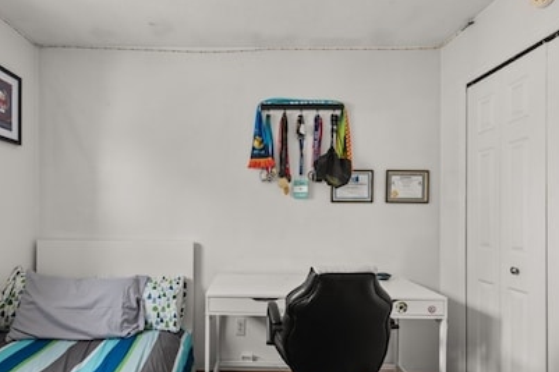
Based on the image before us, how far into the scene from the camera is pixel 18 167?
2364 mm

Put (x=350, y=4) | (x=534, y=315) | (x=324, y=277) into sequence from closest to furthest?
(x=324, y=277) < (x=534, y=315) < (x=350, y=4)

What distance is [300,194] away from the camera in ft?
9.09

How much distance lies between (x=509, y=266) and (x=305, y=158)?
146 cm

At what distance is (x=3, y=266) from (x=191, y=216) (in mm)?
1297

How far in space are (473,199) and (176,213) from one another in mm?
2090

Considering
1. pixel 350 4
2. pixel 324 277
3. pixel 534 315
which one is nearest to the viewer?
pixel 324 277

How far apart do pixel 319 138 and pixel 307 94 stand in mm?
362

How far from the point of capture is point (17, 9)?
218cm

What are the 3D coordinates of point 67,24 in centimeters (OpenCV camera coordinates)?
(-146, -110, 238)

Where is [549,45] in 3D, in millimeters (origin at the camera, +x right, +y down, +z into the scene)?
(1325, -686, 1985)

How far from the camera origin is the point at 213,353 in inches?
103

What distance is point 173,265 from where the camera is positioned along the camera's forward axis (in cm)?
256

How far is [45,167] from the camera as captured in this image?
8.53 ft

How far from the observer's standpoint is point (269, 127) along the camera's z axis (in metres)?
2.80

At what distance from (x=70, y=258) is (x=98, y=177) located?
0.65 meters

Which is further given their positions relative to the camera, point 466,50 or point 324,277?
point 466,50

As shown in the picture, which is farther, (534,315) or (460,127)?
(460,127)

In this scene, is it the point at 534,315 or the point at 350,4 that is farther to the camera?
the point at 350,4

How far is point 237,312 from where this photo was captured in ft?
6.64

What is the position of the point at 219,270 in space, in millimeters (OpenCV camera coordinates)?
(-480, 669, 2683)

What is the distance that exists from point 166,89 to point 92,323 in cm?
176

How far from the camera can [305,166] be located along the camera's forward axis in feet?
9.22
